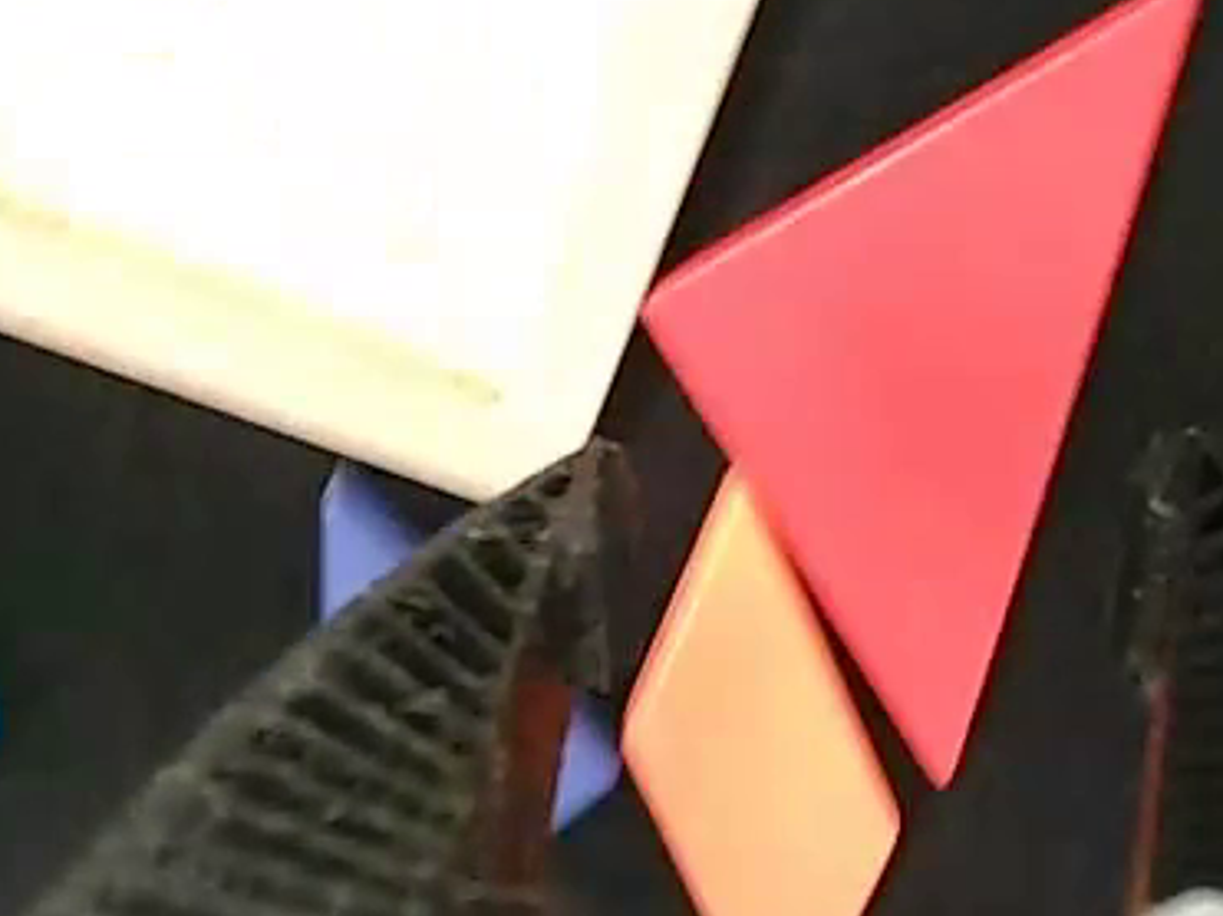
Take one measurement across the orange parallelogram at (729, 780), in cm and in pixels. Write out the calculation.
Real size ≈ 2.6 cm
Edge pixels: (654, 817), (859, 719)
Apparent size = sqrt((859 - 654)^2 + (817 - 719)^2) = 227 px
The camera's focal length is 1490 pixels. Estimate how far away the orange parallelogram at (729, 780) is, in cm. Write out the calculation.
Distance from the camera = focal length * real size / apparent size = 1490 * 2.6 / 227 = 17.1 cm
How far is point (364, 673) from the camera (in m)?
0.10
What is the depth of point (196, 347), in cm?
16.3
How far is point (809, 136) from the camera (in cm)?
16.6
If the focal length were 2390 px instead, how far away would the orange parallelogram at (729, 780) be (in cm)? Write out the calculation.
Distance from the camera = focal length * real size / apparent size = 2390 * 2.6 / 227 = 27.4 cm
